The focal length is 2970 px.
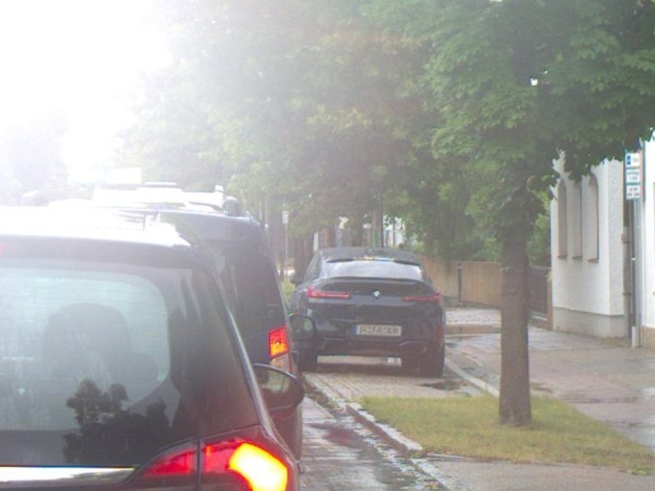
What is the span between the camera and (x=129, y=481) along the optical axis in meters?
6.22

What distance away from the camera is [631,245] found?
49.9 metres

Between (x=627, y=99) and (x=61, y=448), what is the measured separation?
1759 cm

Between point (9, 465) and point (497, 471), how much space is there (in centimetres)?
1494

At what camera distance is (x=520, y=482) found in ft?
65.8

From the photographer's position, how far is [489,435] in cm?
2353

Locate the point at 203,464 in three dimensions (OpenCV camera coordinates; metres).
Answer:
(-0.26, 0.46, 6.30)

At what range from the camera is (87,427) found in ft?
20.5

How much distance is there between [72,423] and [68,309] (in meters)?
0.29

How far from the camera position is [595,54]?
26709 mm

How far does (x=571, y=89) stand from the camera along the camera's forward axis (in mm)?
24427

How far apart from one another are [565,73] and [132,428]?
20.0 metres

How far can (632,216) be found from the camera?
4951cm

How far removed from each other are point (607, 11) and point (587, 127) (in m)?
0.95

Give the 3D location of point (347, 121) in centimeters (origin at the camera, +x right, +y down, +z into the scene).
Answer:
(33, -202, 4869)

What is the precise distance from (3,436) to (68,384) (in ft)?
0.62

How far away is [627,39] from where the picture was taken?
23454 mm

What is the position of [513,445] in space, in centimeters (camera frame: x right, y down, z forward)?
(142, 152, 2286)
